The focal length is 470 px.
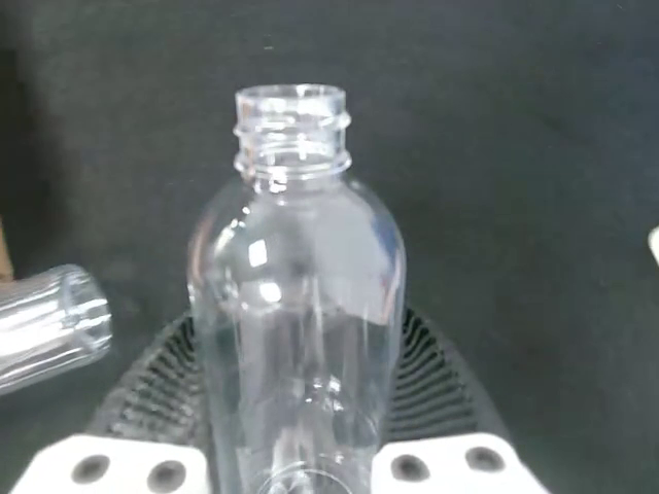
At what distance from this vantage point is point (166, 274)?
0.211 metres

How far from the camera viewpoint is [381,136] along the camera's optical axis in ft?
0.718

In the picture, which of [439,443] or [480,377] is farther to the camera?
[480,377]

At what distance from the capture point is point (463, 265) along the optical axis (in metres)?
0.215

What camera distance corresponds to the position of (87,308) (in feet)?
0.607

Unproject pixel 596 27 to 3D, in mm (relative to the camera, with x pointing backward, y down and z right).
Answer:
(-225, -104, 132)

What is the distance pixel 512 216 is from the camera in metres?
0.217

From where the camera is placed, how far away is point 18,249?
21.0 centimetres

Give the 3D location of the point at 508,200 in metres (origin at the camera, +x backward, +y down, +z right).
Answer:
(-0.218, -0.020, 0.086)

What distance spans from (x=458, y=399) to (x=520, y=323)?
115 mm

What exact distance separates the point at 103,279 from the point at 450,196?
0.162 m

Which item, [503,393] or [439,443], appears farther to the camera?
[503,393]

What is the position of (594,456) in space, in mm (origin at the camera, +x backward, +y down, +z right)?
(-209, 96, 122)

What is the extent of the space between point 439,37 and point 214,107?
11.2 cm

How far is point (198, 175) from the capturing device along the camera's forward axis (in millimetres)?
215

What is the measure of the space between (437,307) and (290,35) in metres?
0.145

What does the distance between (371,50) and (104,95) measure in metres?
0.126

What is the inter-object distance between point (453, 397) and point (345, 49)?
0.557 feet

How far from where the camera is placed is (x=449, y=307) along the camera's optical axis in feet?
0.699

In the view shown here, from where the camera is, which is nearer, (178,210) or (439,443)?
(439,443)

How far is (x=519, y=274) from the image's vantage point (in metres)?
0.215
